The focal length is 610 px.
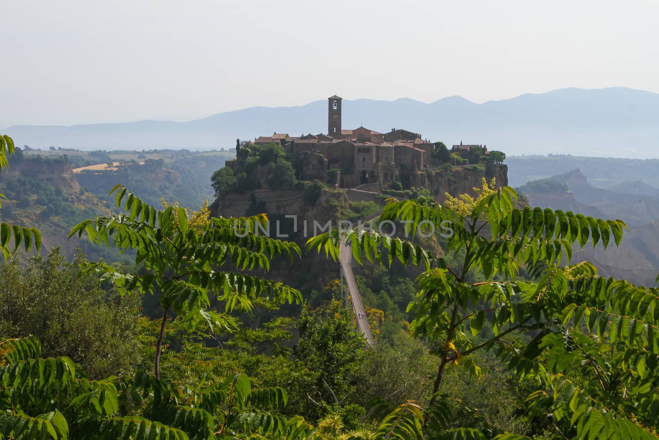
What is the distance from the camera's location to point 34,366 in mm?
4924

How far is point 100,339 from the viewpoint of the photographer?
806 inches

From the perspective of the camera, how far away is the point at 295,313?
217 ft

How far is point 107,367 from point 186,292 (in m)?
15.5

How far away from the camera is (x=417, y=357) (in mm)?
31185

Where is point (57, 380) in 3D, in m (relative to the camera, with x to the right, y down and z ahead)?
(-2.15, 1.27, 4.86)

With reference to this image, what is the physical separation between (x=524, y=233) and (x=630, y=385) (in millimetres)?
2350

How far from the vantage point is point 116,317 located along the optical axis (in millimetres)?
22157

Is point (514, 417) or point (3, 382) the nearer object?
point (3, 382)

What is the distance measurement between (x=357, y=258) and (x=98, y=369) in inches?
651

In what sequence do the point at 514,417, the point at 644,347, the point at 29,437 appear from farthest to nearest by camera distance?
the point at 514,417 → the point at 644,347 → the point at 29,437

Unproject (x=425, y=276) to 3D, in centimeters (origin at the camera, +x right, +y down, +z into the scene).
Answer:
(79, 46, 504)

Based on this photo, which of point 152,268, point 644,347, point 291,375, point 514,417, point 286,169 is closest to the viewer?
point 644,347

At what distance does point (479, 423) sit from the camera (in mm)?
5338

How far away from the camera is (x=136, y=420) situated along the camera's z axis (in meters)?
4.83

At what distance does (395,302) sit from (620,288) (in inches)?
2350

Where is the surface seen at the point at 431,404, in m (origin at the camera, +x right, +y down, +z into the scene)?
(0.88, 1.59, 5.22)

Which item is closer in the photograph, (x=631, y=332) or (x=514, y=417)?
(x=631, y=332)

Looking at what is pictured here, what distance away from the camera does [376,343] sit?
105 ft

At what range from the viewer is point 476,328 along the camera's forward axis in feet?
16.1

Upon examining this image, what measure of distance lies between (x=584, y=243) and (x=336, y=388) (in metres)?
18.0

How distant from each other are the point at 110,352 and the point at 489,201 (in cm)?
1793

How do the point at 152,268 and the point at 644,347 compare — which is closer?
the point at 644,347
